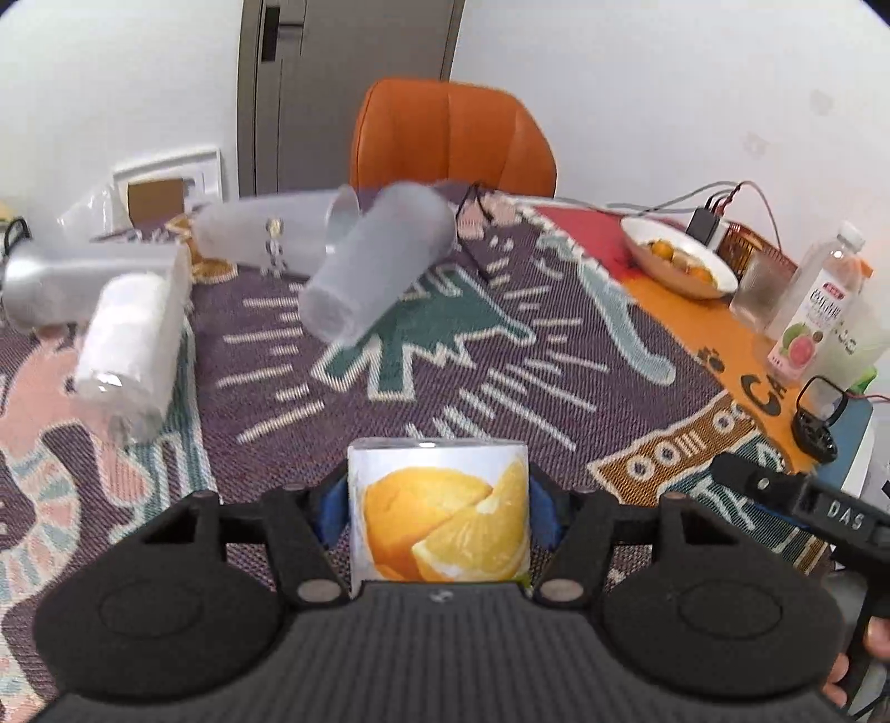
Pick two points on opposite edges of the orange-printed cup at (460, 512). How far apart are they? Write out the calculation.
True size ≈ 5.1 cm
Edge pixels: (351, 516), (528, 511)
Size in pixels = √((528 − 351)² + (516 − 511)²) = 177 px
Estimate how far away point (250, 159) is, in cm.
131.5
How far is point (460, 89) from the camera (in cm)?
74.0
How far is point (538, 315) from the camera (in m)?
0.362
